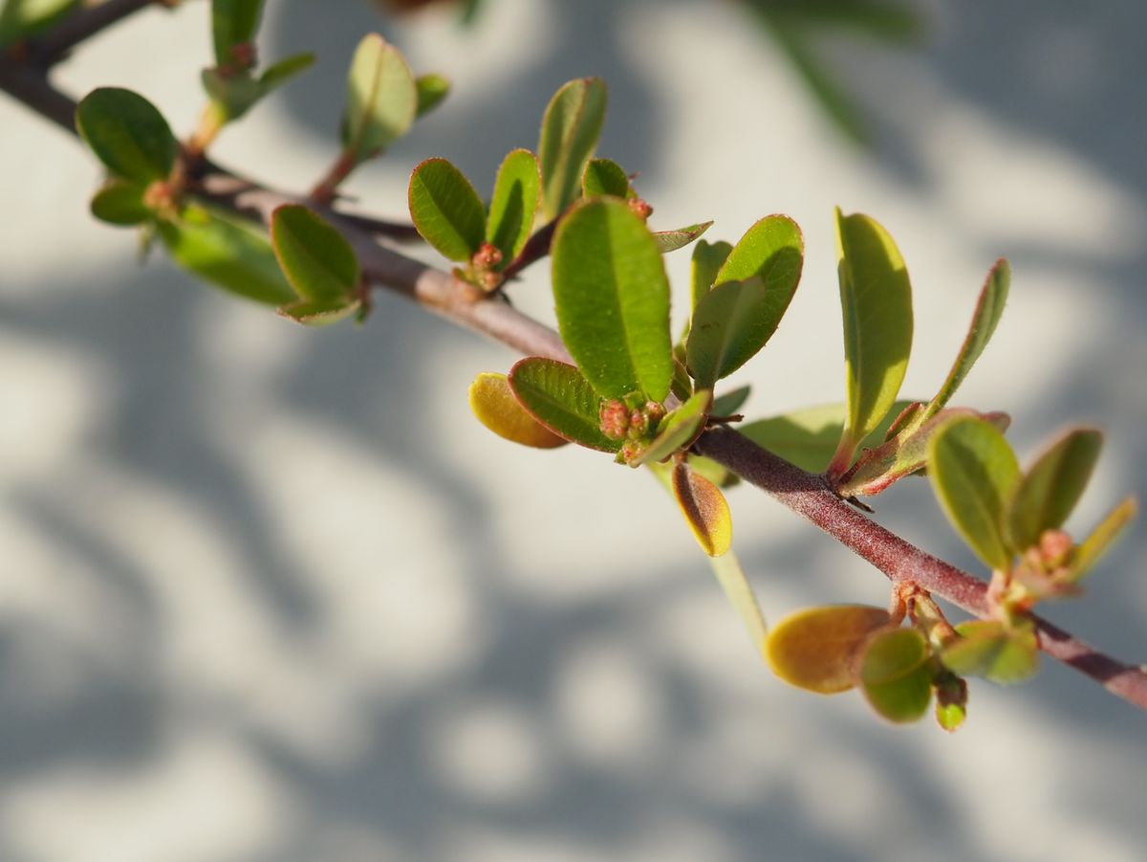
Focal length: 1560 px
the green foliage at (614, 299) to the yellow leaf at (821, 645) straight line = 32 mm
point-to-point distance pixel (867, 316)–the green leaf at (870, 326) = 1 mm
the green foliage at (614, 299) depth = 127 mm
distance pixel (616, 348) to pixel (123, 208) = 66 mm
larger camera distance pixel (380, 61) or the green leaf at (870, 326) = Pixel (380, 61)
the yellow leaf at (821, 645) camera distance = 124 mm
